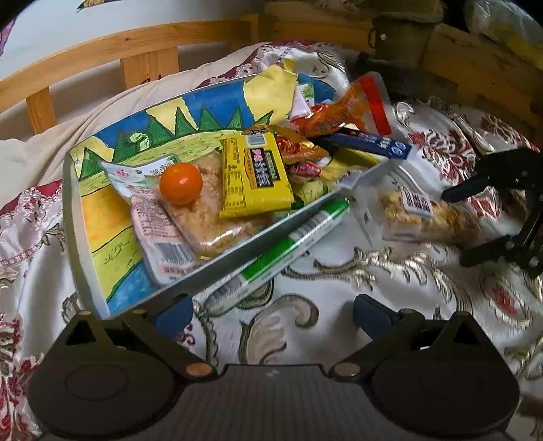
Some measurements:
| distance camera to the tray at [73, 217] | 184 mm |
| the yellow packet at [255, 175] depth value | 192 mm |
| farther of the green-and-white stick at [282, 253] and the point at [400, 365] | the green-and-white stick at [282, 253] |
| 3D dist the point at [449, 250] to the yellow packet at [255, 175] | 190 mm |
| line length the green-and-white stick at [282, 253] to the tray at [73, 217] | 199 mm |
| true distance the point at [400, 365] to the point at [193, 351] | 132 mm |
